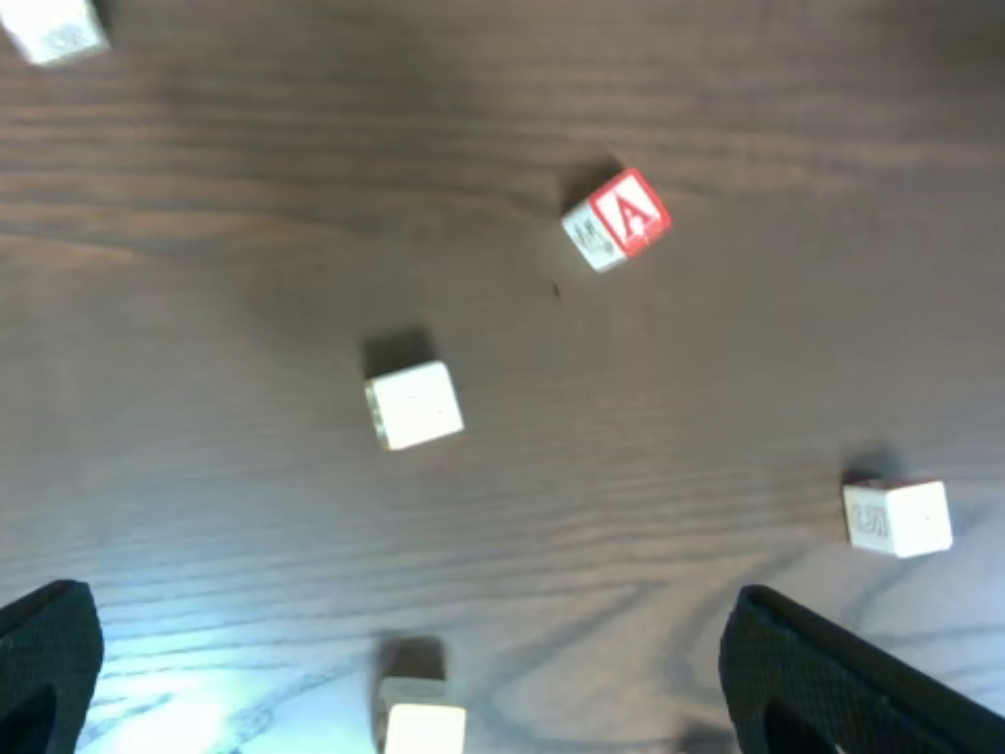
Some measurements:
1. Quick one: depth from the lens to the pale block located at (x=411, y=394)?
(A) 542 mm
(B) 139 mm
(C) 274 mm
C
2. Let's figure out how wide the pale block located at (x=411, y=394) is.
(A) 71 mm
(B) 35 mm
B
